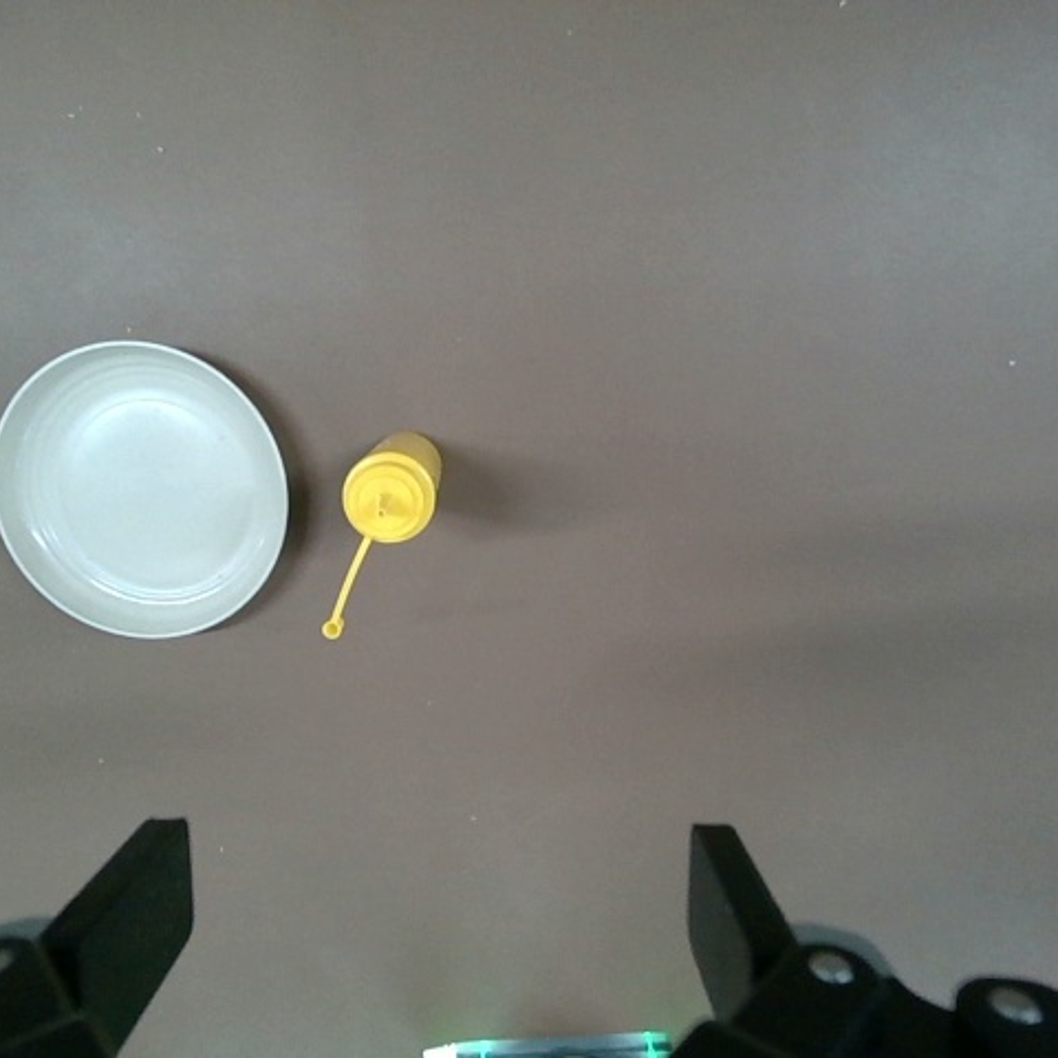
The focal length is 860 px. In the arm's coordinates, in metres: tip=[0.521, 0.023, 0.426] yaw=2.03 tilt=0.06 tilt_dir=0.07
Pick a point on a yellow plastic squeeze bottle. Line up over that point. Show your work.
Yellow plastic squeeze bottle: at (393, 486)
Where the gripper would land: (496, 511)
Gap right in the picture ≈ -0.048 m
Gap up in the picture ≈ 0.036 m
Picture right, in the arm's axes = (cos(yaw), sin(yaw)) = (cos(2.03), sin(2.03)) = (-0.443, 0.896)
Picture up, in the arm's axes = (-sin(yaw), cos(yaw)) = (-0.896, -0.443)
Move = gap right × picture right + gap up × picture up = -0.048 × (-0.443, 0.896) + 0.036 × (-0.896, -0.443) = (-0.011, -0.059) m
New position = tip + move = (0.521, 0.023) + (-0.011, -0.059) = (0.510, -0.036) m
Distance to move = √((-0.011)² + (-0.059)²) = 0.060 m
Lined up before the move (within 0.02 m)? 0.060 ≥ 0.02, so no
